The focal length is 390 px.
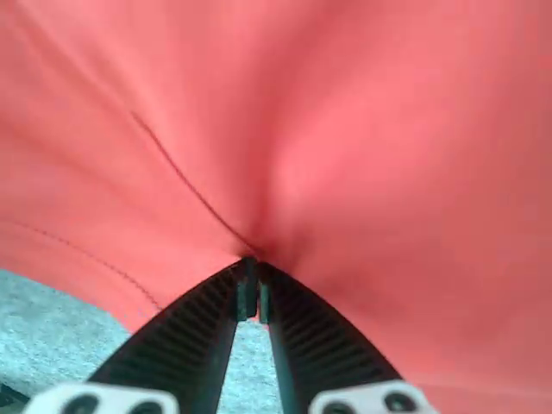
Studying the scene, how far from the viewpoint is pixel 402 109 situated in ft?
0.321

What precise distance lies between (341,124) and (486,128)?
0.036 m

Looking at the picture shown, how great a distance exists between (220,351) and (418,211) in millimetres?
66

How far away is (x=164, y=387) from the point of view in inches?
3.12

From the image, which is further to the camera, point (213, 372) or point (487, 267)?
point (487, 267)

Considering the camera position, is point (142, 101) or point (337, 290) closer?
point (142, 101)

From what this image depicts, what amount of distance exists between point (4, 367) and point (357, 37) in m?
0.237

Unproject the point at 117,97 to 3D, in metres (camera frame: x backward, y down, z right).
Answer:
(-0.105, -0.030, -0.045)

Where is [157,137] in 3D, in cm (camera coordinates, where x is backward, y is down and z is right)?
(-11.1, -2.0, -3.6)

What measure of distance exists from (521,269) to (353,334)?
0.195 ft

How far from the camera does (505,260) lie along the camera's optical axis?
0.381 ft

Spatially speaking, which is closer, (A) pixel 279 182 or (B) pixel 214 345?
(B) pixel 214 345

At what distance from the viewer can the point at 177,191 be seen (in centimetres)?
12.0

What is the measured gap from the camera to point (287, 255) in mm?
126

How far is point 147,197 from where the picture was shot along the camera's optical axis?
0.123 m

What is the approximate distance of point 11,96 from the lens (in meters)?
0.105

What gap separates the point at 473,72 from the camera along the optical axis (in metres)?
0.091

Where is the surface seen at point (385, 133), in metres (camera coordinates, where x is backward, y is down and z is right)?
(-0.101, -0.019, 0.027)

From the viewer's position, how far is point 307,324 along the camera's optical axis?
0.099 meters

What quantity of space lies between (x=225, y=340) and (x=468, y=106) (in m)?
0.086

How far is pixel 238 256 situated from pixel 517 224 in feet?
0.279
